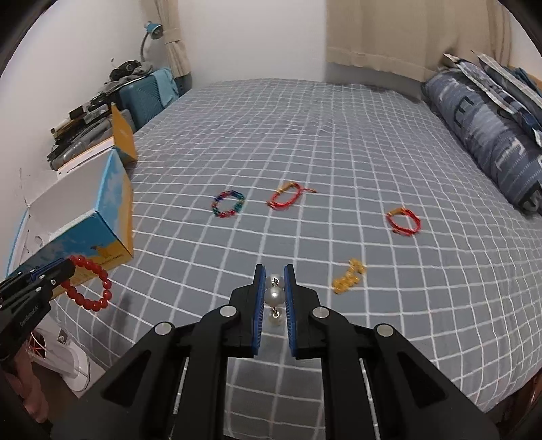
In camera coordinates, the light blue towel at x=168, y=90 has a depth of 92.6 centimetres.
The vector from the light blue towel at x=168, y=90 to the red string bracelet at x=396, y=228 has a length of 129.6 centimetres.
